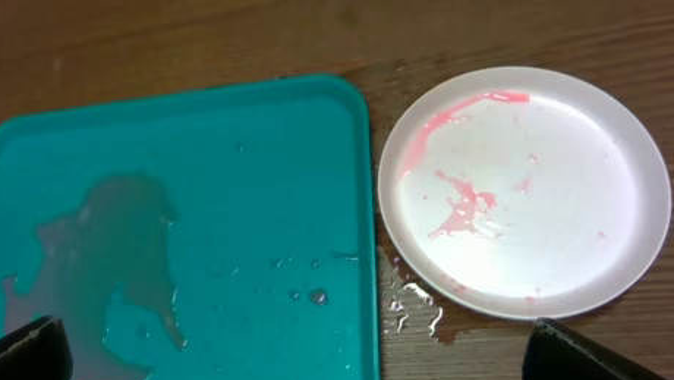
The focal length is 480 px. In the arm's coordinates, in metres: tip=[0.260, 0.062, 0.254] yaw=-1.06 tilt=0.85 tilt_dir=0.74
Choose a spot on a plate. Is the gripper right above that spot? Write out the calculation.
Plate: pixel (522, 190)
Going straight down, the gripper lands at: (389, 358)
Gap right in the image ≈ 0.103 m
Gap up in the image ≈ 0.113 m
Image right, in the arm's axes = (cos(yaw), sin(yaw)) = (cos(-1.06), sin(-1.06)) = (0.489, -0.872)
Image up, in the arm's axes = (-sin(yaw), cos(yaw)) = (0.872, 0.489)
Move = gap right × image right + gap up × image up = 0.103 × (0.489, -0.872) + 0.113 × (0.872, 0.489) = (0.149, -0.035) m
New position = tip + move = (0.260, 0.062) + (0.149, -0.035) = (0.409, 0.027) m
Length of the move = √(0.149² + (-0.035)²) = 0.153 m
Lined up (within 0.02 m)? 0.153 ≥ 0.02, so no
